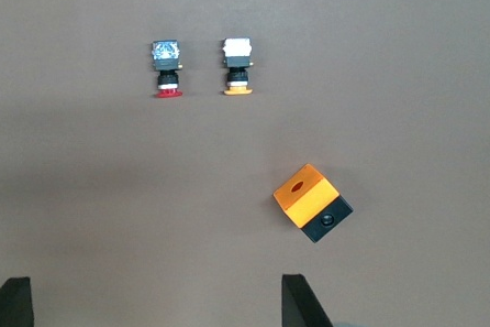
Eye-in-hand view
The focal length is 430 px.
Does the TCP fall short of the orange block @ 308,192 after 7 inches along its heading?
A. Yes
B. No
A.
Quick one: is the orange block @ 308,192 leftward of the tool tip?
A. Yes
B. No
B.
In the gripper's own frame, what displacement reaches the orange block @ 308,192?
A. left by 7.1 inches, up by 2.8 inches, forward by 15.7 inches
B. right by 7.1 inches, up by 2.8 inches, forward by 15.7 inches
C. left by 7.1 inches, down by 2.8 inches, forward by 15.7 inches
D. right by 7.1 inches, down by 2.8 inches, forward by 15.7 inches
D.
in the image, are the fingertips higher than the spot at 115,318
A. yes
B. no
A.
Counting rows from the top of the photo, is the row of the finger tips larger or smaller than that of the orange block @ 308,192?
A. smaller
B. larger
B.
